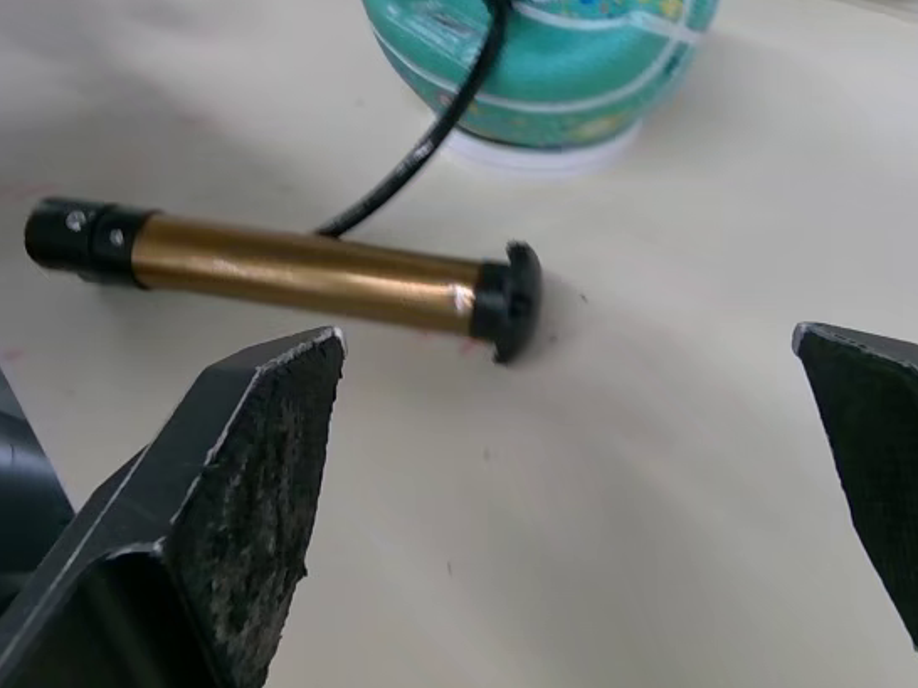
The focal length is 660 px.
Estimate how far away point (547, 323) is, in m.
0.26
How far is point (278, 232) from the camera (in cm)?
25.7
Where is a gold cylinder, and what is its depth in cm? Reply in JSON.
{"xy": [333, 276], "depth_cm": 24.1}
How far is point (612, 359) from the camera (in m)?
0.25
